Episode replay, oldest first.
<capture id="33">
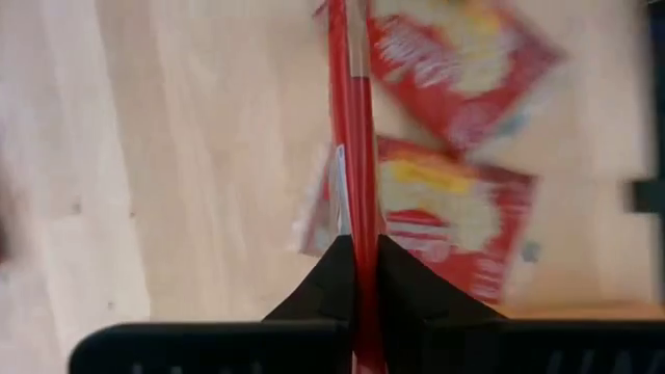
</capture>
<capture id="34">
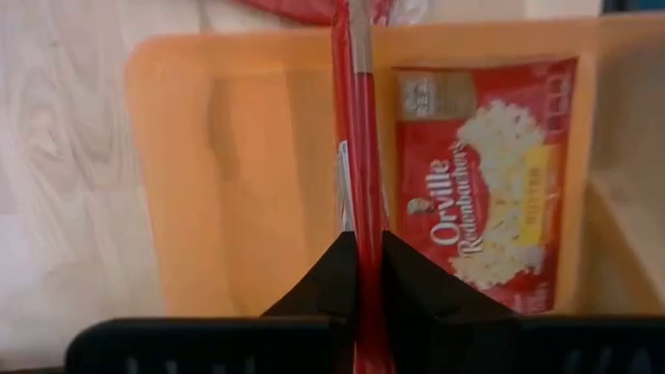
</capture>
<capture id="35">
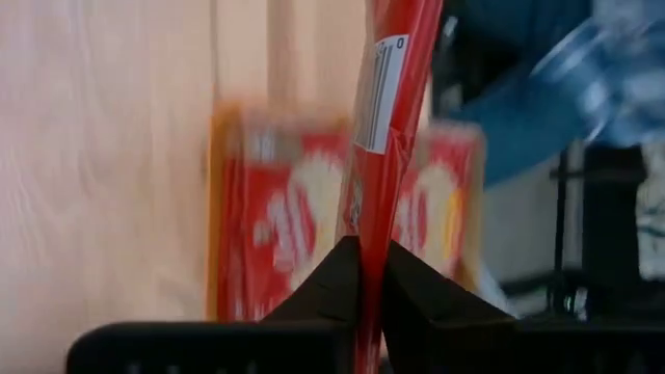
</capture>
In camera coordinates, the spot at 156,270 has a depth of 268 millimetres.
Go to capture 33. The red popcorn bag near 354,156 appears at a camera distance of 99 millimetres.
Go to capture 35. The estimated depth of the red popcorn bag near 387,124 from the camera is 82 millimetres.
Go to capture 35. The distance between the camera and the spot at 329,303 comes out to 62 millimetres.
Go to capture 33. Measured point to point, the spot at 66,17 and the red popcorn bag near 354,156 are 317 millimetres apart.
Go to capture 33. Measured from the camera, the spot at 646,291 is 261 millimetres away.
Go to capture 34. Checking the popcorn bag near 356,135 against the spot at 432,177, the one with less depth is the popcorn bag near 356,135.
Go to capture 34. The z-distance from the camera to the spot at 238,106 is 202 millimetres.
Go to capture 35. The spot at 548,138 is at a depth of 653 millimetres.
